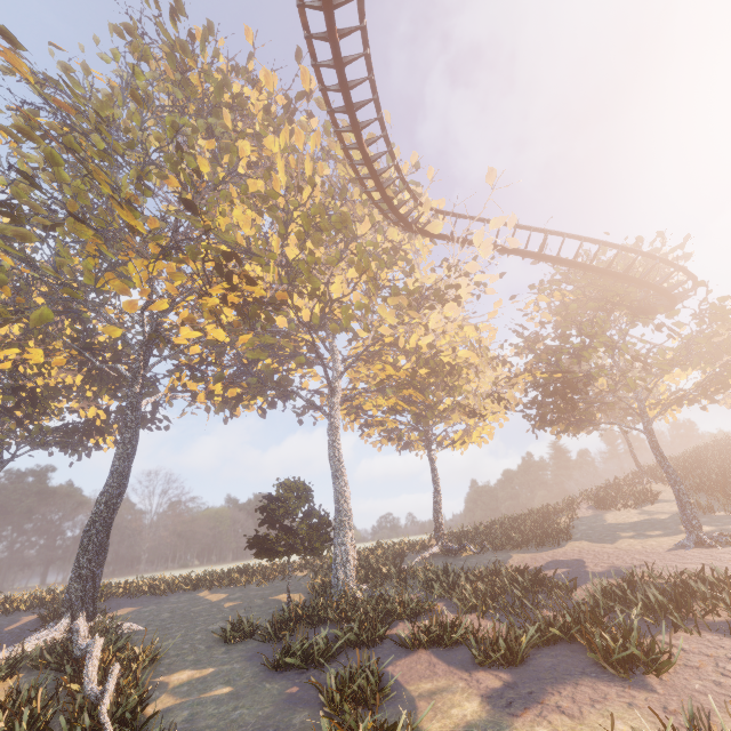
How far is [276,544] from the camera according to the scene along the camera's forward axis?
1911 centimetres

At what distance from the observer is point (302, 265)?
19156mm

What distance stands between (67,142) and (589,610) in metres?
29.9

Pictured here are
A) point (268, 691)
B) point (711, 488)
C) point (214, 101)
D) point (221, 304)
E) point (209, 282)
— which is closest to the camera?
point (268, 691)

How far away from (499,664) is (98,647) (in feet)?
41.2

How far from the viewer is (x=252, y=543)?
62.8 feet

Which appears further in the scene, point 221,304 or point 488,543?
point 488,543

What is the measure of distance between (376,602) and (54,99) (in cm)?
2631

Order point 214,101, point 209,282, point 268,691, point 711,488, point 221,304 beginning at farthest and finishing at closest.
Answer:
point 711,488
point 214,101
point 221,304
point 209,282
point 268,691

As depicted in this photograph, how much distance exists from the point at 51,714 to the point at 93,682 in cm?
167

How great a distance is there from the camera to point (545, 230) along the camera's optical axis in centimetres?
2098

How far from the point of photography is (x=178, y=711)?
10.7 meters

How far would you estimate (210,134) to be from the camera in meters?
29.0

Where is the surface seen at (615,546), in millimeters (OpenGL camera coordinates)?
(15107, -10959, -22125)

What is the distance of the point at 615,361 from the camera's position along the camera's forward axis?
86.0 ft

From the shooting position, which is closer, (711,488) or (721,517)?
(721,517)

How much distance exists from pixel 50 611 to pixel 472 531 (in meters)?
30.3

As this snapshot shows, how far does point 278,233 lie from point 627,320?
23944mm

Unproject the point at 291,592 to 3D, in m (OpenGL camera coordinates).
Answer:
(-4.50, -13.84, -22.31)

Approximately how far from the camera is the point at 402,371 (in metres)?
27.0

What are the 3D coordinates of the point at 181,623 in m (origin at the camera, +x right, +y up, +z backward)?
(-9.48, -13.23, -18.78)

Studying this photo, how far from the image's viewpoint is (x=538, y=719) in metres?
8.12

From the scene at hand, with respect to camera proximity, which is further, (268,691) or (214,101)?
(214,101)
